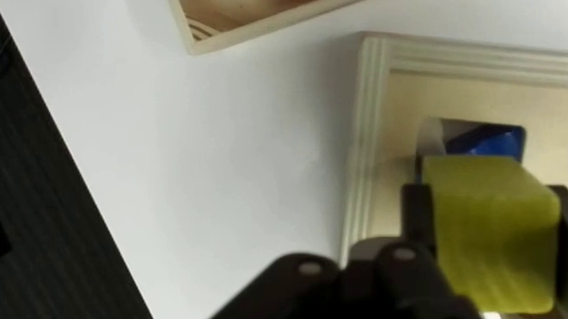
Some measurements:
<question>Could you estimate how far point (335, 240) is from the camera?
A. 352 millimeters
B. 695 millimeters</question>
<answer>A.</answer>
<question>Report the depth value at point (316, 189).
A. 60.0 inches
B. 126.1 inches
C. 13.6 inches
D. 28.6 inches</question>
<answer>C.</answer>
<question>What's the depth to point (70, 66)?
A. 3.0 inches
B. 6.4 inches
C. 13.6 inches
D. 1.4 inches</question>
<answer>C.</answer>
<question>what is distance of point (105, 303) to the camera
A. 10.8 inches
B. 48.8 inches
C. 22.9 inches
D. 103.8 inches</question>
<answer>B.</answer>
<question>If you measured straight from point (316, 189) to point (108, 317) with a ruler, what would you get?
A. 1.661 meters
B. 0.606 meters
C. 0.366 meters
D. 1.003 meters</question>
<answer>D.</answer>
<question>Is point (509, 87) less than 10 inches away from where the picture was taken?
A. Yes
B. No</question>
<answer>A.</answer>
